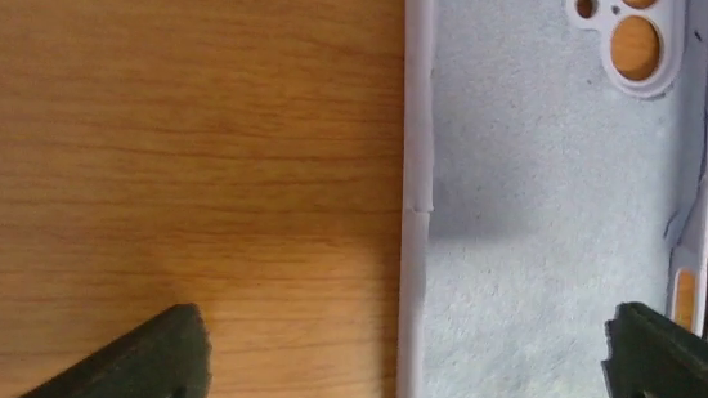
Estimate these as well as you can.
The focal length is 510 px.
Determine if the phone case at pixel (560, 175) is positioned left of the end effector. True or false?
False
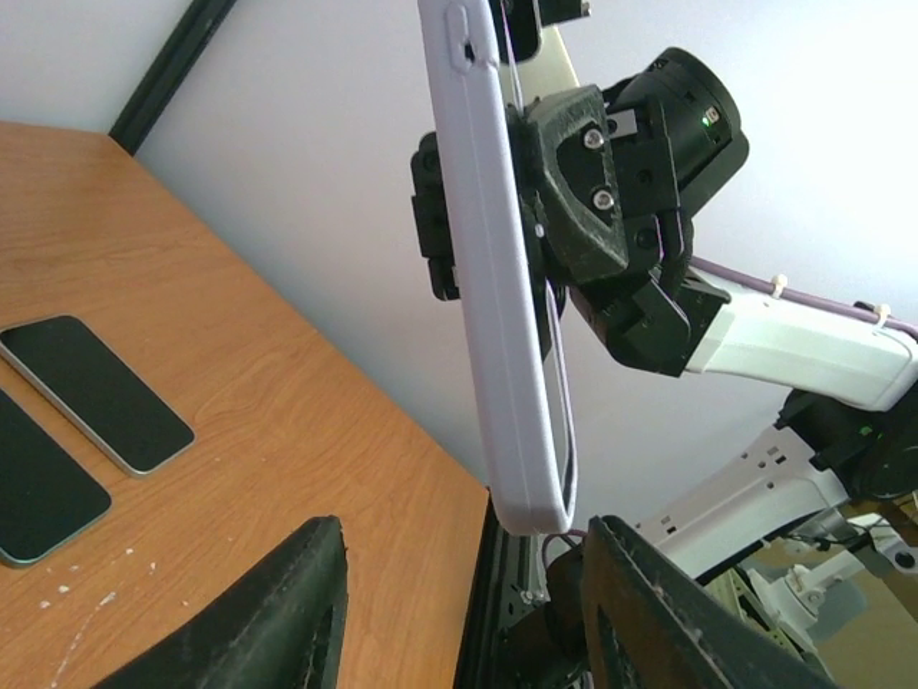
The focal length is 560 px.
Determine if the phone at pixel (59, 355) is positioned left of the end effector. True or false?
True
